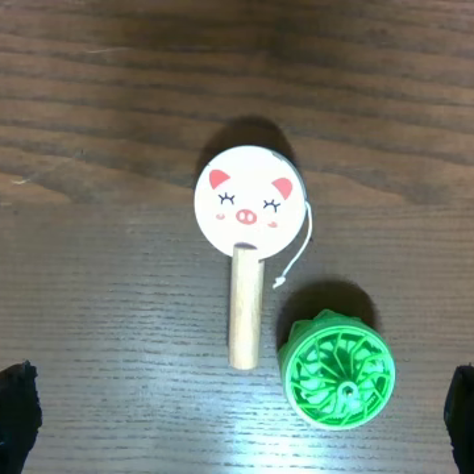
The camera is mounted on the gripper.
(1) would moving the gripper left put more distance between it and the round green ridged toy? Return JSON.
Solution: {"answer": true}
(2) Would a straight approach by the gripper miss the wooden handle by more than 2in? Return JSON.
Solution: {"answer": false}
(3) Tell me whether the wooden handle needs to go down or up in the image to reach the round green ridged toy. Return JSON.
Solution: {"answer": "down"}
